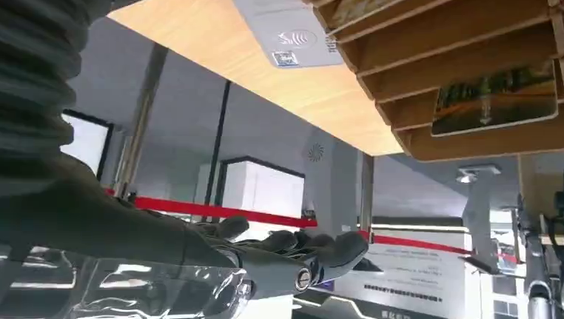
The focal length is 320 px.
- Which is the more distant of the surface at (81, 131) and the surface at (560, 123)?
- The surface at (81, 131), it's more distant.
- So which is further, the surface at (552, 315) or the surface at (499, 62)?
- I'd go with the surface at (552, 315).
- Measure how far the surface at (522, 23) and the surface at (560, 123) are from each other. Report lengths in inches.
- 3 inches
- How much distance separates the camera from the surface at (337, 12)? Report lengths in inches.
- Around 7 inches.
